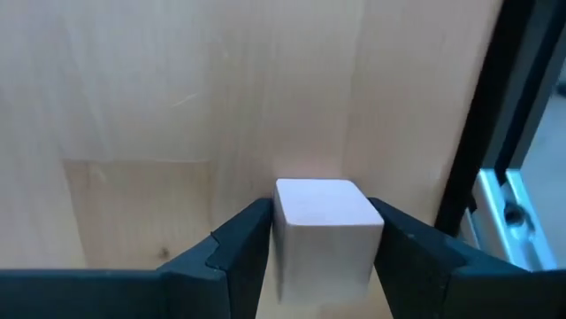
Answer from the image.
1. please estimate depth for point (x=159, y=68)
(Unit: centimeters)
9
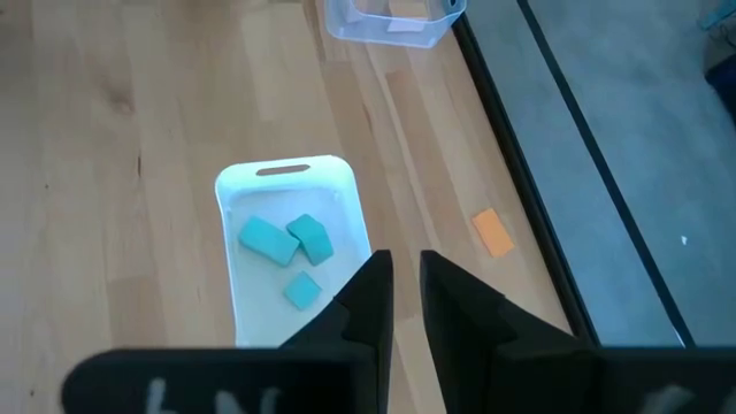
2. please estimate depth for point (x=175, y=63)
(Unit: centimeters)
47
